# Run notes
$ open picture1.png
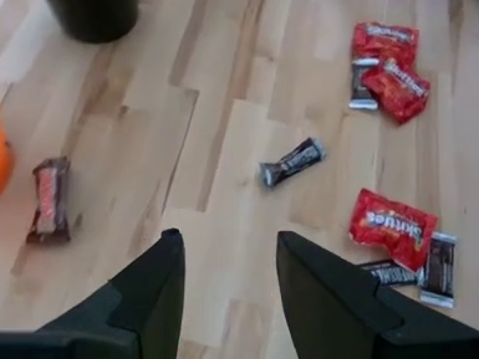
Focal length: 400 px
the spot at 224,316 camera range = 390 millimetres
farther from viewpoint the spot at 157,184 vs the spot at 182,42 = the spot at 182,42
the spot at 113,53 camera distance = 510 millimetres
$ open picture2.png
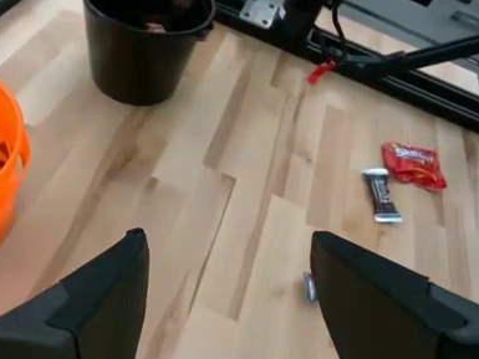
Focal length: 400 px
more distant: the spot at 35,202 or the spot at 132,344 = the spot at 35,202
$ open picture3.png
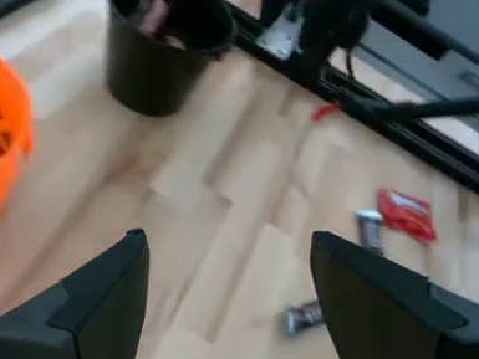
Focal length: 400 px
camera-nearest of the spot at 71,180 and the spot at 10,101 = the spot at 10,101
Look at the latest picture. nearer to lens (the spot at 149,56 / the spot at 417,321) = the spot at 417,321
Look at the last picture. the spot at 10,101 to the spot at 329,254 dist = 299 millimetres
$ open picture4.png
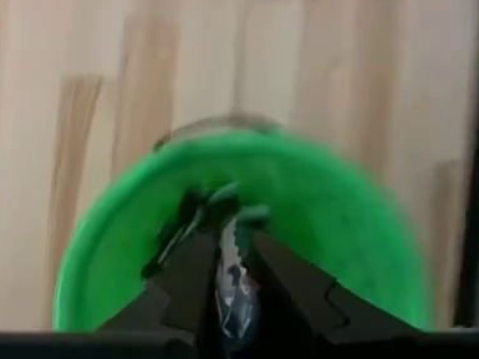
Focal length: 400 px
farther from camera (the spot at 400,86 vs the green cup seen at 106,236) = the spot at 400,86
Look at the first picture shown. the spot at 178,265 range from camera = 87 millimetres
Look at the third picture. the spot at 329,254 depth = 96 millimetres
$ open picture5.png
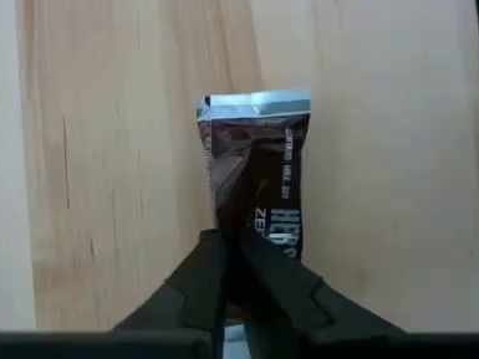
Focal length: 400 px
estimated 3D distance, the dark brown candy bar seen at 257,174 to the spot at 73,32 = 67 millimetres
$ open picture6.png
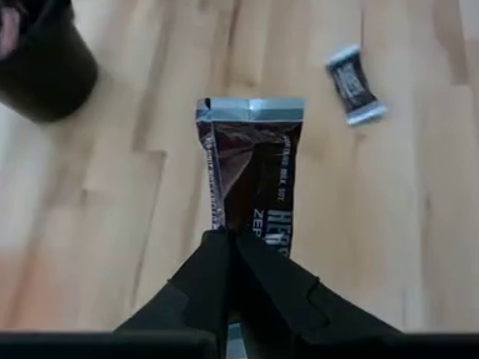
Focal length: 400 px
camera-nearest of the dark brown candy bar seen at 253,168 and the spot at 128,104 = the dark brown candy bar seen at 253,168
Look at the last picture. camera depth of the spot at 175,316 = 62 millimetres
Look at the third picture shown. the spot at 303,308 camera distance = 408 millimetres
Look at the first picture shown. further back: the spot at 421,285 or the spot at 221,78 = the spot at 221,78
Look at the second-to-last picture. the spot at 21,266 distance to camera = 107 millimetres
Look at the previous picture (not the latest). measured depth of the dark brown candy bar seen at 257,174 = 104 millimetres
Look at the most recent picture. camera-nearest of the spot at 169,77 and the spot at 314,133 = the spot at 314,133
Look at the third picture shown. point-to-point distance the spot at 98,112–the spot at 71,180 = 102 millimetres
